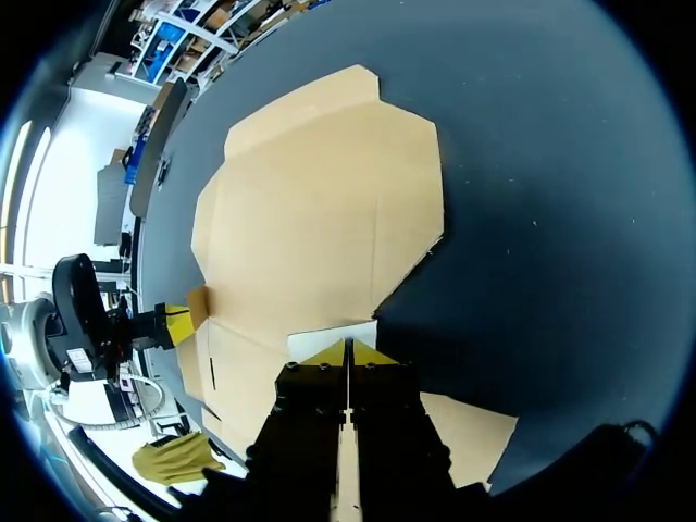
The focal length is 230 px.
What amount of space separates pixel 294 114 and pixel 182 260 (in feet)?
0.82

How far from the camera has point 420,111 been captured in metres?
0.11

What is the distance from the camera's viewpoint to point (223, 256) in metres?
0.20

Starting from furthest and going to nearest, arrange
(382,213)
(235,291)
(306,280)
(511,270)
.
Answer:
(235,291)
(306,280)
(382,213)
(511,270)

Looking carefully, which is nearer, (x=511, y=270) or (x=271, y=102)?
(x=511, y=270)

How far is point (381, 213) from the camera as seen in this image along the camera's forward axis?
0.12m

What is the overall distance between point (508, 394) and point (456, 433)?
3.4 cm

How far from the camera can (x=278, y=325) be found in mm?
153

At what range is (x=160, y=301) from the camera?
331 mm

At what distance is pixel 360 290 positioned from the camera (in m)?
0.12

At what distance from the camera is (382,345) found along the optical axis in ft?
0.38

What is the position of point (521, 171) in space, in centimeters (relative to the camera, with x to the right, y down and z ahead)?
(8.5, -4.5, 8.4)

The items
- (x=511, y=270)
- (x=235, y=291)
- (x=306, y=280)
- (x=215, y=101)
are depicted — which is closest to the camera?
(x=511, y=270)

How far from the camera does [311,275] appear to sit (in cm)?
14.0

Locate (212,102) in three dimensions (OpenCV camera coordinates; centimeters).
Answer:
(-26.3, -30.3, 29.9)

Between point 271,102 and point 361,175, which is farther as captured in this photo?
point 271,102

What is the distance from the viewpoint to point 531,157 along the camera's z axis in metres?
0.08

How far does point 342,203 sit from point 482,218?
3.08 inches

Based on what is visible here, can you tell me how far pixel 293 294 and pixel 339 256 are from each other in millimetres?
44

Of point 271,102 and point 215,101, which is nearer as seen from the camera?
point 271,102

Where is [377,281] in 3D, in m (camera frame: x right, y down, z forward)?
(0.014, 0.010, 0.117)

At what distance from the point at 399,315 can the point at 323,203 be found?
0.08m

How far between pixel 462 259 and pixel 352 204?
0.07 metres
